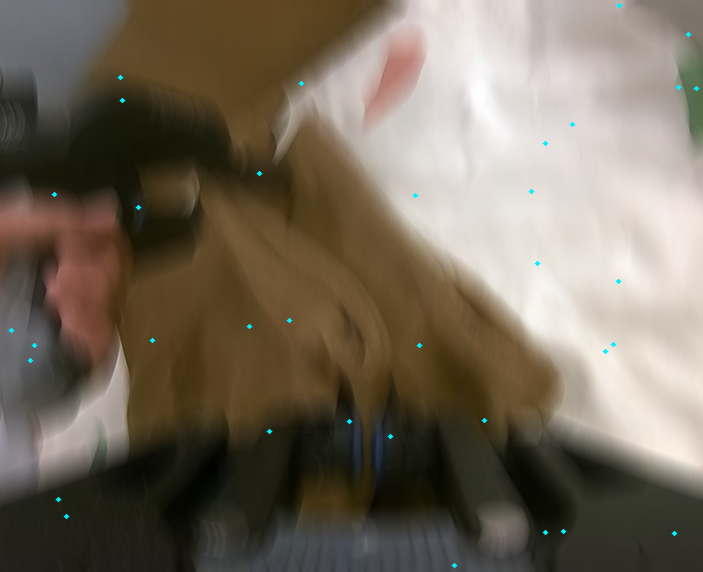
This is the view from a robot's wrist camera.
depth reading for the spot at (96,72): 53.9 centimeters
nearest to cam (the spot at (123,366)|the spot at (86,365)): The spot at (86,365)
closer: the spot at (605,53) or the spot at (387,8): The spot at (605,53)
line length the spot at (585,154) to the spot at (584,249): 4.7 centimeters
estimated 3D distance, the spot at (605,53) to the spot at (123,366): 50.7 centimeters
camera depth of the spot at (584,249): 15.9 centimeters
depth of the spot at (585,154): 17.6 centimeters
